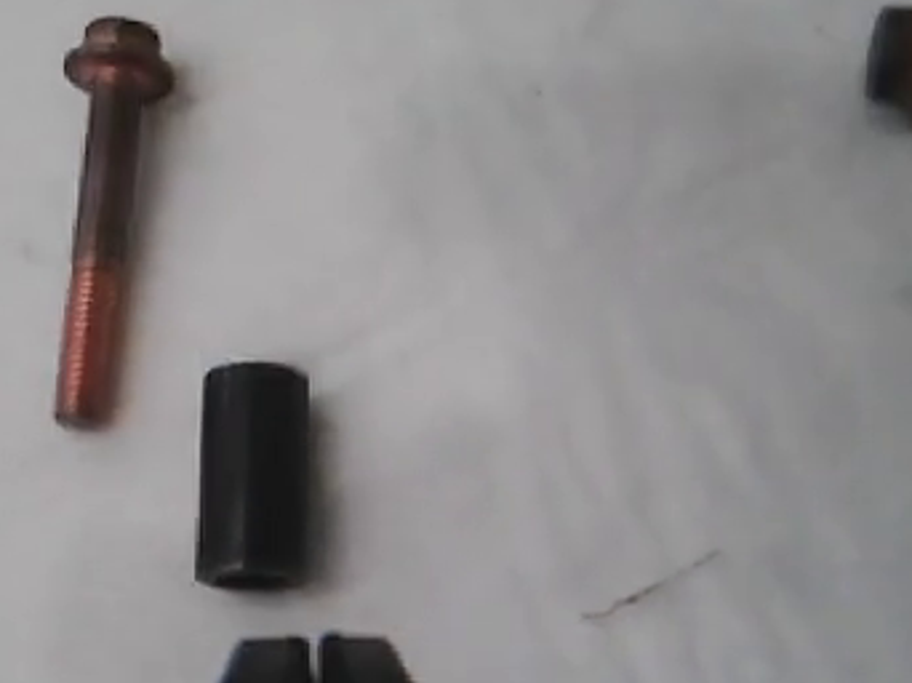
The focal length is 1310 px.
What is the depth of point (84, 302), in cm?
23.5
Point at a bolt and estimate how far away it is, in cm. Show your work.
Position in the image: (121, 70)
Endpoints: (110, 412), (119, 20)
Span in pixels = √((119 - 110)² + (412 - 20)²) = 392 px
True span ≈ 7.2 cm
Depth = focal length · true span / span in pixels = 1310 · 7.2 / 392 = 24.1 cm
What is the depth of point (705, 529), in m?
0.202
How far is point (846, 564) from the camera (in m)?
0.195
